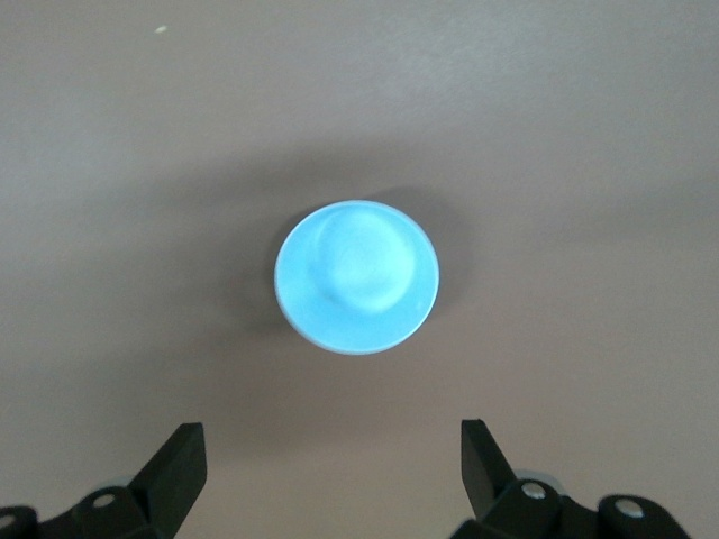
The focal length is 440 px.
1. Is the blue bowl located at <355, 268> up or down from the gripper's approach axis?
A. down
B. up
B
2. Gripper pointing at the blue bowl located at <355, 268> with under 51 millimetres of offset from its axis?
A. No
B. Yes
B
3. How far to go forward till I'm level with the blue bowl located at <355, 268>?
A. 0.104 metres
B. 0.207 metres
B
